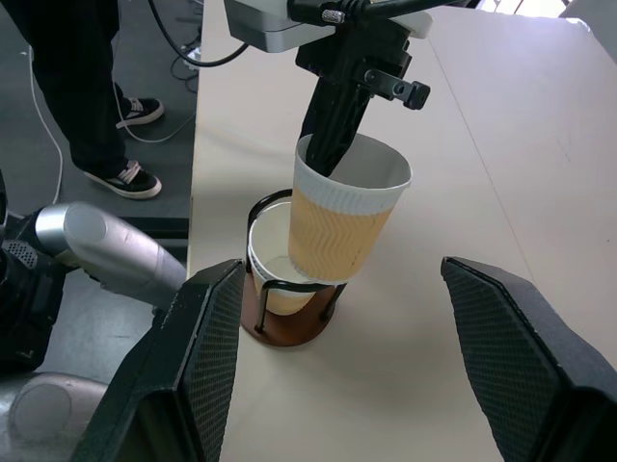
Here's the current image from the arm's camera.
**Which one is closer to the lens, point (565, 357) or point (430, 73), in this image?**
point (565, 357)

**Between point (74, 344) and point (296, 208), what's the distance?**
107.0 cm

**What distance separates point (505, 392) from the camera?**
7.2 cm

**Point (176, 341) is how far from the camera?**
6.5 cm

